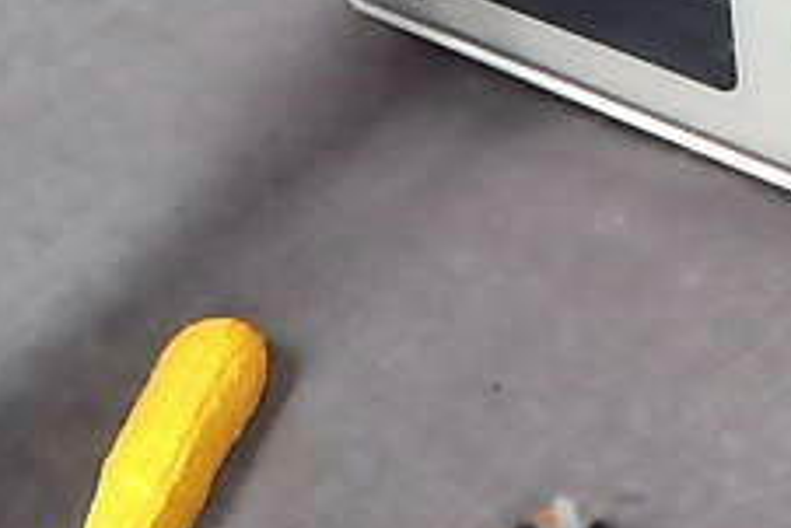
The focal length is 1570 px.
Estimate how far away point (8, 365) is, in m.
0.755
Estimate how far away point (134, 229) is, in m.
0.807
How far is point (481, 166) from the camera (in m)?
0.802
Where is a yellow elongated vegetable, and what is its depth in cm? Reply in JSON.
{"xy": [194, 410], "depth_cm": 67.2}
